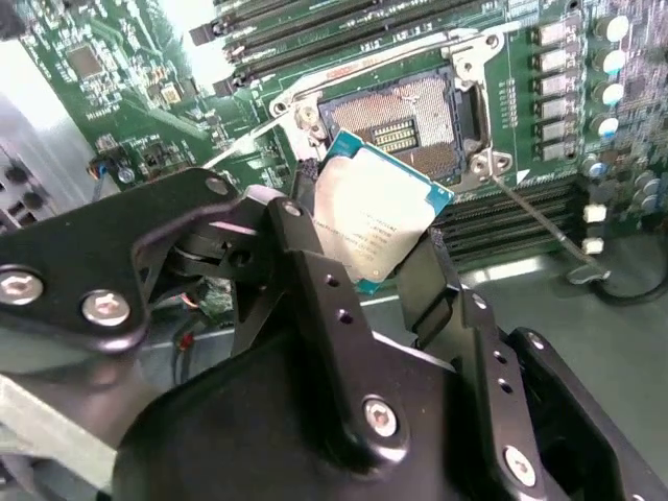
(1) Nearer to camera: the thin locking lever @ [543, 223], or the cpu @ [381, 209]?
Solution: The cpu is nearer the lens.
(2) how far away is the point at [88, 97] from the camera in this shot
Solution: It's roughly 18.7 centimetres from the lens.
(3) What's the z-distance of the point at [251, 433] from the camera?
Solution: Roughly 6.0 centimetres from the viewpoint.
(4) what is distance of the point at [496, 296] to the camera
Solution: 22.5 centimetres or so.
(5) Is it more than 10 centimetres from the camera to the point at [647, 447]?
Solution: yes
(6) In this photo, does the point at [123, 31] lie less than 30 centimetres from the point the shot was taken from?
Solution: yes
